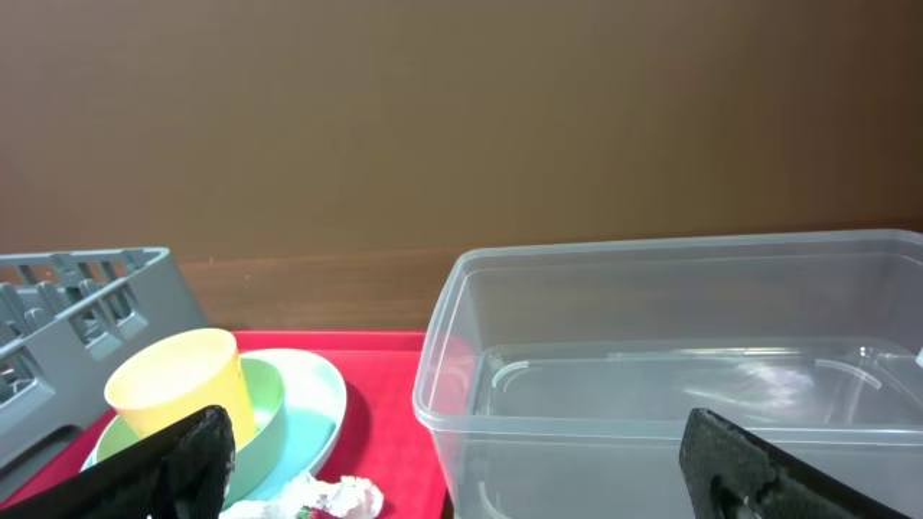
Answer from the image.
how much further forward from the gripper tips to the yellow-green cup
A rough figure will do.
16 centimeters

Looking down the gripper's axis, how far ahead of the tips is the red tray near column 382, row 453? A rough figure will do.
16 centimeters

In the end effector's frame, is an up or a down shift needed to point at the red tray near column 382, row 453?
down

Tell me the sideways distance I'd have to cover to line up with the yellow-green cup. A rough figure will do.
17 centimeters left

